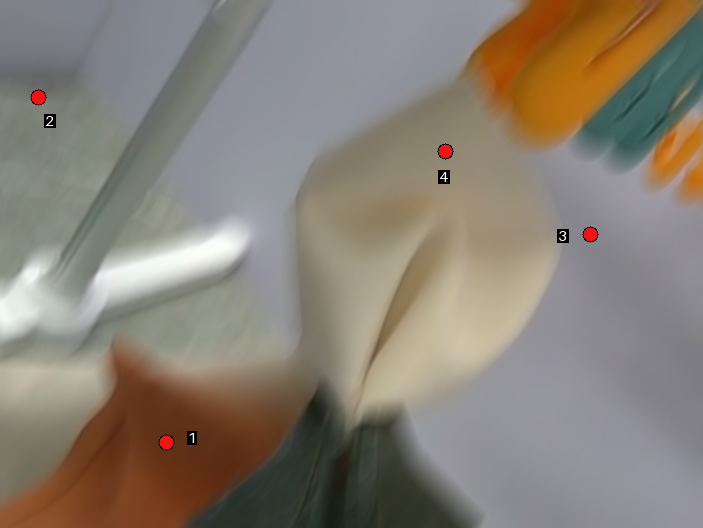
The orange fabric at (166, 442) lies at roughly 172 mm from the camera.
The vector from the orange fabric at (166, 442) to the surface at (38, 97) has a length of 563 mm.
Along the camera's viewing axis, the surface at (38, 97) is 654 mm out.
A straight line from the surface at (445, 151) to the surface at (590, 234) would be 383 mm long.
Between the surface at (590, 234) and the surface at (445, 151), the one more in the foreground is the surface at (445, 151).
